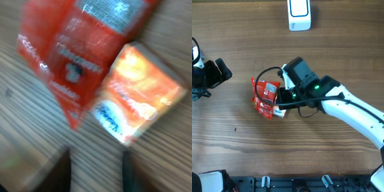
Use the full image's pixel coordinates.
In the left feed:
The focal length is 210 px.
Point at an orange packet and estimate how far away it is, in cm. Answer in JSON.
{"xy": [140, 93], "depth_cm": 16.3}
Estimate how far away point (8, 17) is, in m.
0.267
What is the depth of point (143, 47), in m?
0.172
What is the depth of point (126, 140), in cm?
17.9
